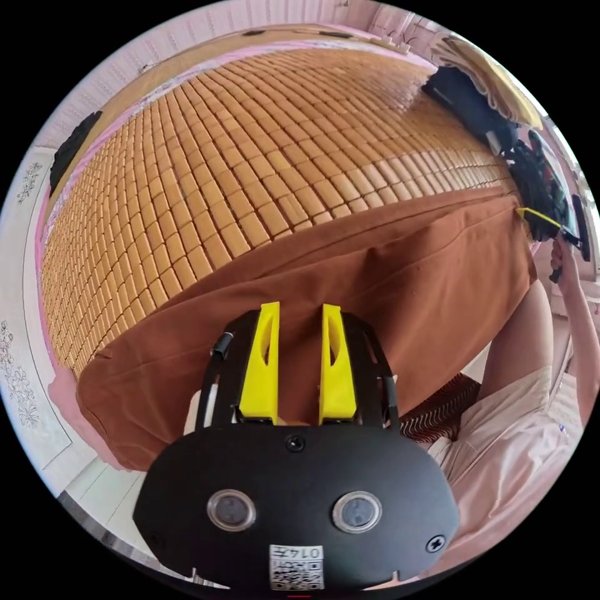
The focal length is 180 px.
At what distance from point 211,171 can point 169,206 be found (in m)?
0.080

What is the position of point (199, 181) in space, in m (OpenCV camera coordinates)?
(-0.148, -0.178, 0.189)

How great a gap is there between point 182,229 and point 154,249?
0.181 feet

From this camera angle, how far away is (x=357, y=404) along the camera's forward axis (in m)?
0.063

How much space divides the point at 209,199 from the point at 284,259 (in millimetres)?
147

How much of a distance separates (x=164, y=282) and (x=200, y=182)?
14.9cm

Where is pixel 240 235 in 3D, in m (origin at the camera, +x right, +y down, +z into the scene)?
(-0.074, -0.084, 0.193)

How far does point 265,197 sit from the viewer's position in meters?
0.194

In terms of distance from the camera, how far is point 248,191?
0.634ft

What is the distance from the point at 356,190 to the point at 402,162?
11.2cm

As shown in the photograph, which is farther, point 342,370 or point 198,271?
point 198,271

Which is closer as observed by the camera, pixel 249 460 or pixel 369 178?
pixel 249 460

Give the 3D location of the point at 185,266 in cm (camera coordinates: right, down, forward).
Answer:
(-14.8, -5.0, 19.2)

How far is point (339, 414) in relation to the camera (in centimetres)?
6.0

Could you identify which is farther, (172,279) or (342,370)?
(172,279)

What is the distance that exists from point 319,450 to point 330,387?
0.029 metres

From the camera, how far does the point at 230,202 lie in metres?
0.193

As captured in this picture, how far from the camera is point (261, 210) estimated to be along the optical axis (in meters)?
0.193

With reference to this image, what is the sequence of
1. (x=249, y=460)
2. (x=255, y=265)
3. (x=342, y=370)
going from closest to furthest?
(x=249, y=460), (x=342, y=370), (x=255, y=265)

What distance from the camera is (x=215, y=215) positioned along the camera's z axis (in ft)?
0.631

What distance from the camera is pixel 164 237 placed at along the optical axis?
0.190 metres

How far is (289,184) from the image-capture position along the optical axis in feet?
0.641

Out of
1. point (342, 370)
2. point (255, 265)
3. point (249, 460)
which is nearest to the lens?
point (249, 460)
